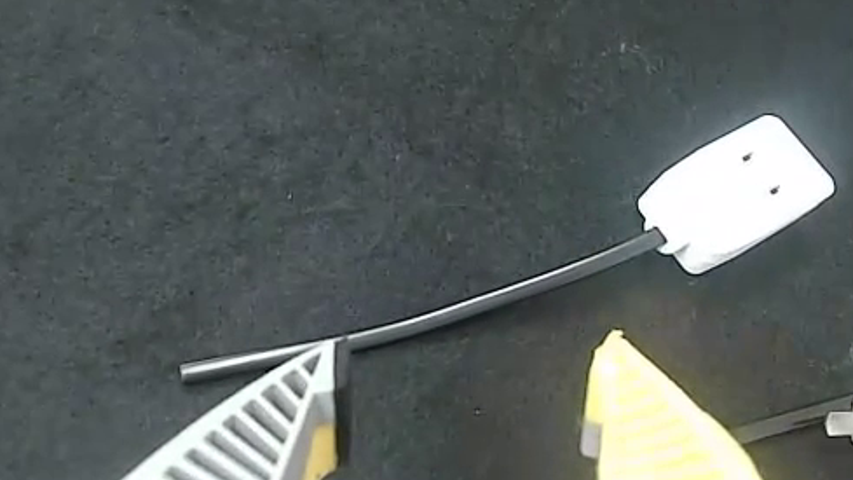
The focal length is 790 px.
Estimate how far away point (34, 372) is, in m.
0.186
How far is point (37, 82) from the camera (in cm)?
21.7
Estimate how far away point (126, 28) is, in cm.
22.9
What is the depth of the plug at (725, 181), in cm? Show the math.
Physical size ≈ 2.9 cm
Endpoints: (704, 147), (761, 239)
Apparent size = √((761 − 704)² + (239 − 147)²) = 108 px
Distance = focal length × physical size ÷ apparent size = 790 × 2.9 ÷ 108 = 21.2 cm
